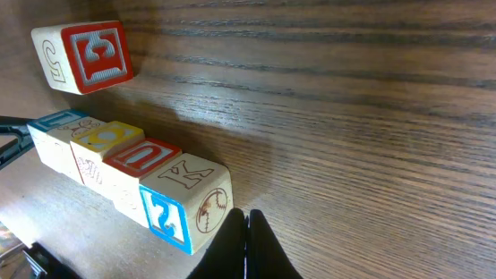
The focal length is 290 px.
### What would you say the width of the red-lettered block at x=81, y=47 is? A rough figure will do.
4 centimetres.

